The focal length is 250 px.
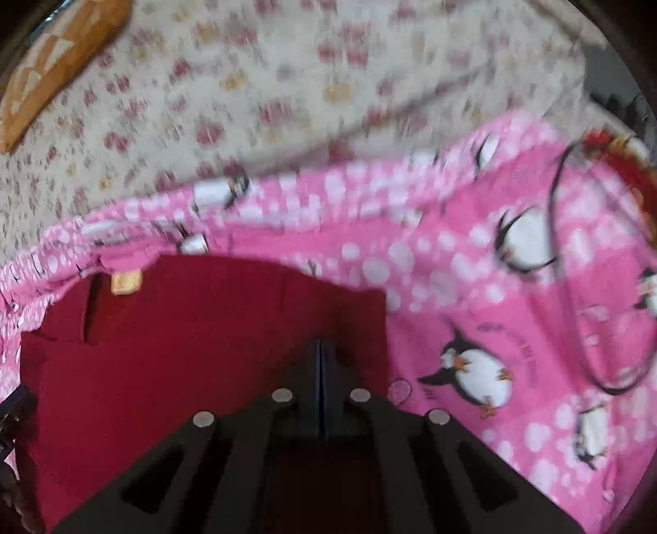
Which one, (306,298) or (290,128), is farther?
(290,128)

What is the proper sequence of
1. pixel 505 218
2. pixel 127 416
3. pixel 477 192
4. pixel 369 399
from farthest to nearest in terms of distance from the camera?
pixel 477 192 > pixel 505 218 > pixel 127 416 > pixel 369 399

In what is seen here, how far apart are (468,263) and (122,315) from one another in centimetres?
26.2

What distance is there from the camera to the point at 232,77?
0.554 ft

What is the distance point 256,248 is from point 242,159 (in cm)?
7.5

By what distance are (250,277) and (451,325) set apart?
126 millimetres

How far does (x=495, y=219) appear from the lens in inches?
5.66

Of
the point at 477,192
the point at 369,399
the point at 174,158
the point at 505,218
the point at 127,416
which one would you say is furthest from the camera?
the point at 174,158

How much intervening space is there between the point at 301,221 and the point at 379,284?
0.088 metres

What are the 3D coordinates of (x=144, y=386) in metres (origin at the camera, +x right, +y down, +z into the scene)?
(-0.107, 0.066, 0.119)

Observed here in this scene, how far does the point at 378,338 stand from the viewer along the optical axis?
4.93 inches

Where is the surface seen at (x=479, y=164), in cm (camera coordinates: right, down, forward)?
(13.8, -9.9, 16.4)

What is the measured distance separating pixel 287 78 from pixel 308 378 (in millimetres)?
232

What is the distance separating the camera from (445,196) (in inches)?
6.85

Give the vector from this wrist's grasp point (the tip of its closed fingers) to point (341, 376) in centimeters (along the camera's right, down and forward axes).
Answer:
(0.8, 0.1, -3.6)

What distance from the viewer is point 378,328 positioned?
0.424 ft

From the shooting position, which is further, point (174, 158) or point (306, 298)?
point (174, 158)

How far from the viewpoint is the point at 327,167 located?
0.193m

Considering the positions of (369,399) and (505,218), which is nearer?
(369,399)

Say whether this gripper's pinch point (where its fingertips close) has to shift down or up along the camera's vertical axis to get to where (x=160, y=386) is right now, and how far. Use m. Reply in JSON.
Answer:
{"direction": "down", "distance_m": 0.027}

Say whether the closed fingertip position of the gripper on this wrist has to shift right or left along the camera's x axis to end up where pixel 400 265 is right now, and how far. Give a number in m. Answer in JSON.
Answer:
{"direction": "right", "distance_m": 0.053}

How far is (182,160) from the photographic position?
0.183m

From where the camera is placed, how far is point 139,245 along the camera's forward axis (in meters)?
0.201

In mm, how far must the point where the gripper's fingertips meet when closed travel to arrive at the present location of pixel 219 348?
58

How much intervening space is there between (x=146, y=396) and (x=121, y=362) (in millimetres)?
39

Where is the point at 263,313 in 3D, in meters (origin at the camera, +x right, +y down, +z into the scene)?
(-0.032, 0.019, 0.145)

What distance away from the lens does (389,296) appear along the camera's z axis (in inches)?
5.74
